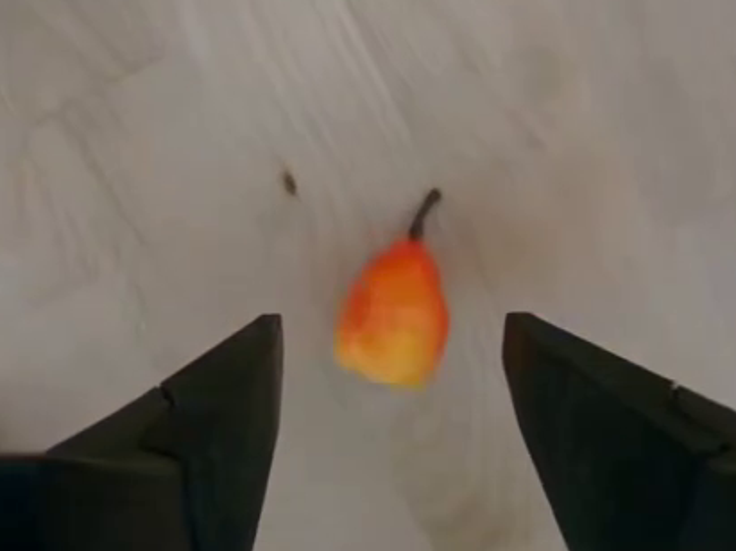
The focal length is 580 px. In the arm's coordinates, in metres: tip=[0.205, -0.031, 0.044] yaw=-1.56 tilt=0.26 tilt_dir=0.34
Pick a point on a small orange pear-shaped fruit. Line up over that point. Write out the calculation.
Small orange pear-shaped fruit: at (402, 333)
Going straight down, the gripper lands at: (390, 303)
Error right in the image ~ 0.003 m
Error up in the image ~ -0.007 m
Image right, in the arm's axes = (cos(yaw), sin(yaw)) = (cos(-1.56), sin(-1.56)) = (0.011, -1.000)
Image up, in the arm's axes = (-sin(yaw), cos(yaw)) = (1.000, 0.011)
Move = error right * image right + error up * image up = 0.003 * (0.011, -1.000) + (-0.007) * (1.000, 0.011) = (-0.007, -0.003) m
Target = tip + move = (0.205, -0.031) + (-0.007, -0.003) = (0.198, -0.034) m
Length of the move = sqrt((-0.007)**2 + (-0.003)**2) = 0.008 m
Lined up already (within 0.02 m)? 0.008 < 0.02, so yes
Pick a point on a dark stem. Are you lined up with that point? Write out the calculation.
Dark stem: at (430, 201)
Going straight down, the gripper lands at: (390, 303)
Error right in the image ~ 0.010 m
Error up in the image ~ 0.023 m
Image right, in the arm's axes = (cos(yaw), sin(yaw)) = (cos(-1.56), sin(-1.56)) = (0.011, -1.000)
Image up, in the arm's axes = (-sin(yaw), cos(yaw)) = (1.000, 0.011)
Move = error right * image right + error up * image up = 0.010 * (0.011, -1.000) + 0.023 * (1.000, 0.011) = (0.023, -0.010) m
Target = tip + move = (0.205, -0.031) + (0.023, -0.010) = (0.228, -0.041) m
Length of the move = sqrt(0.023**2 + (-0.010)**2) = 0.025 m
Lined up (within 0.02 m)? 0.025 >= 0.02, so no
